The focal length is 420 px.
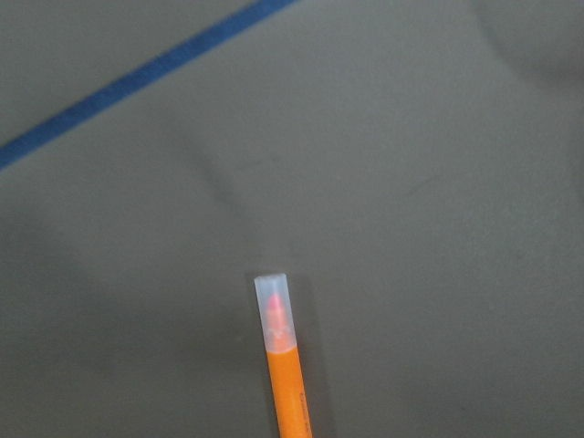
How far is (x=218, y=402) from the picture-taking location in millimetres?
215

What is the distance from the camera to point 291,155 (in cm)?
20.9

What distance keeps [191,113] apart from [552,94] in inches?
7.02

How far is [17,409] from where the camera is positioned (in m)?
0.214

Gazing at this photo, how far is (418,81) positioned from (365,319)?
0.121m

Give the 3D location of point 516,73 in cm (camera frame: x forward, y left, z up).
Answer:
(20.8, -11.0, 7.3)

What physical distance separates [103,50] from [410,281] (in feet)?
0.617

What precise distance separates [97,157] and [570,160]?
0.235m

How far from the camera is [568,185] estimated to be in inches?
8.34

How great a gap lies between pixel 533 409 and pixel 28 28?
31.5 cm

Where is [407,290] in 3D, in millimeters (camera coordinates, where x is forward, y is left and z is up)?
(213, -58, -35)

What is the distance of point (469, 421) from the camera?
0.217m

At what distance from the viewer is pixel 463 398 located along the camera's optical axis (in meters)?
0.217

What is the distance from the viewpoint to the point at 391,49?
0.207m

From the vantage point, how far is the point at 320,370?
0.215 m

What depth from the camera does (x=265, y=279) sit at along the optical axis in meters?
0.206

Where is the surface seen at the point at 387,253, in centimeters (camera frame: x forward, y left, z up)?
(21.2, -4.7, -1.6)
